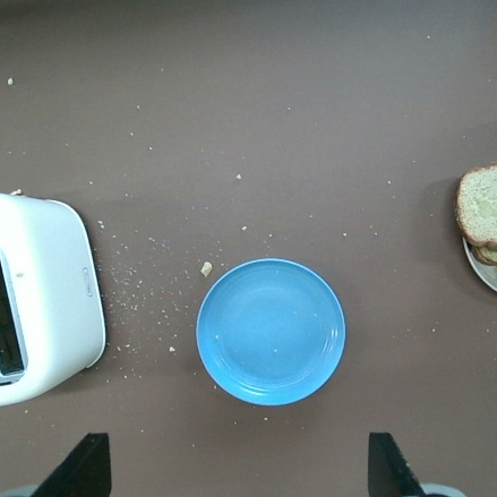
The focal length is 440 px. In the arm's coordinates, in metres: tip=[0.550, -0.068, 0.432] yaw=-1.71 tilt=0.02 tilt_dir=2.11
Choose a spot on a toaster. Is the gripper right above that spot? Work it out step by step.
Toaster: pixel (1, 274)
Spot straight below the gripper: (265, 291)
Gap right in the image ≈ -0.271 m
Gap up in the image ≈ 0.042 m
Image right, in the arm's axes = (cos(yaw), sin(yaw)) = (cos(-1.71), sin(-1.71)) = (-0.139, -0.990)
Image up, in the arm's axes = (-sin(yaw), cos(yaw)) = (0.990, -0.139)
Move = gap right × image right + gap up × image up = -0.271 × (-0.139, -0.990) + 0.042 × (0.990, -0.139) = (0.079, 0.262) m
New position = tip + move = (0.550, -0.068) + (0.079, 0.262) = (0.629, 0.194) m
Distance to move = √(0.079² + 0.262²) = 0.274 m
Lined up (within 0.02 m)? 0.274 ≥ 0.02, so no
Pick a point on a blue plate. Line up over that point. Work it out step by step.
Blue plate: pixel (271, 322)
Spot straight below the gripper: (265, 291)
Gap right in the image ≈ 0.007 m
Gap up in the image ≈ -0.041 m
Image right, in the arm's axes = (cos(yaw), sin(yaw)) = (cos(-1.71), sin(-1.71)) = (-0.139, -0.990)
Image up, in the arm's axes = (-sin(yaw), cos(yaw)) = (0.990, -0.139)
Move = gap right × image right + gap up × image up = 0.007 × (-0.139, -0.990) + (-0.041) × (0.990, -0.139) = (-0.042, -0.001) m
New position = tip + move = (0.550, -0.068) + (-0.042, -0.001) = (0.508, -0.069) m
Distance to move = √((-0.042)² + (-0.001)²) = 0.042 m
Lined up to begin with (within 0.02 m)? 0.042 ≥ 0.02, so no
